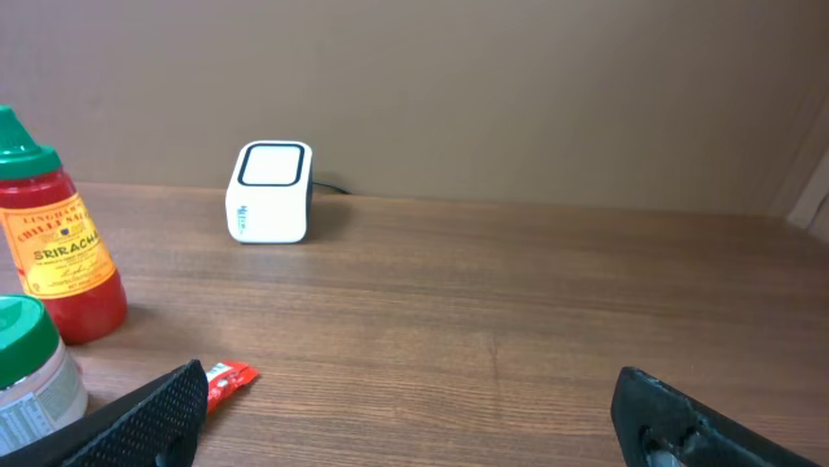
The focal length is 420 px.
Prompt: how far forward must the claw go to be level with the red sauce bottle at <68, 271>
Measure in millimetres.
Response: ~196 millimetres.

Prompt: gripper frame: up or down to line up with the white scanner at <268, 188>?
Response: Down.

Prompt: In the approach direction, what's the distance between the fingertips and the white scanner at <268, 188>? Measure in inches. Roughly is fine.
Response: ~15 inches.

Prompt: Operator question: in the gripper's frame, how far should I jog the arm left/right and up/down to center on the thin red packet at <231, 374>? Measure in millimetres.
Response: Left by 132 millimetres; down by 151 millimetres.

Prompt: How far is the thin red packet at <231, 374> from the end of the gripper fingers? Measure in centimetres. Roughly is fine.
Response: ~26 centimetres.

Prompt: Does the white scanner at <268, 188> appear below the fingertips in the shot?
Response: No.

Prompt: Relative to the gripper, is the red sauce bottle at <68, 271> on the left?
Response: Yes.

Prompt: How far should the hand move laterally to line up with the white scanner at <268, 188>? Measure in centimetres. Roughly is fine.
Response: Left by 16 centimetres.

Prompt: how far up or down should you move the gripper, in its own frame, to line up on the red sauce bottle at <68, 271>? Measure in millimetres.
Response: Down by 84 millimetres.

